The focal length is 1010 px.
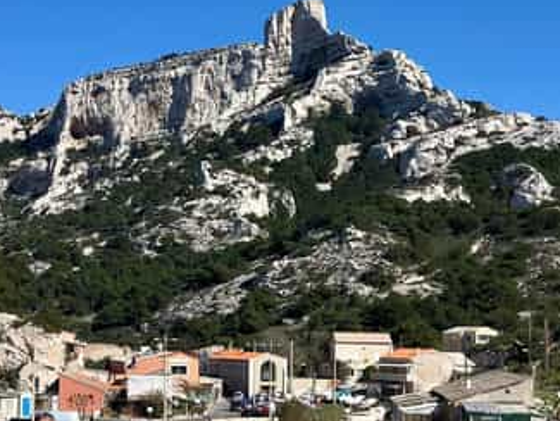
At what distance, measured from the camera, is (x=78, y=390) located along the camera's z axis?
74.5 m

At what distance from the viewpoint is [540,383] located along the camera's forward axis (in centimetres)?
4449

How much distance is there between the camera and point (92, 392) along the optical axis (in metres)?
75.5

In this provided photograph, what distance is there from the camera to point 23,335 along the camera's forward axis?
77479mm
